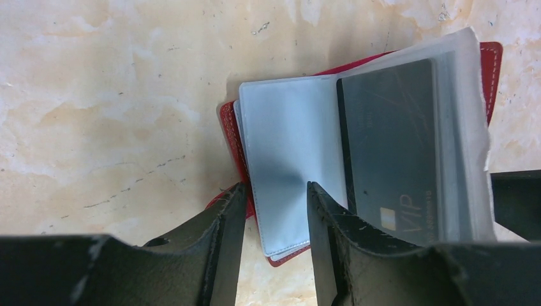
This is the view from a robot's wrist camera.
Question: Say whether the arm needs to shift left or right to align with the grey VIP card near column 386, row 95.
a. left b. right
Answer: b

Question: Given the gripper's current pointing direction, how far ahead of the fingertips is the grey VIP card? (Unit: inches) Roughly is fine.
Answer: 1 in.

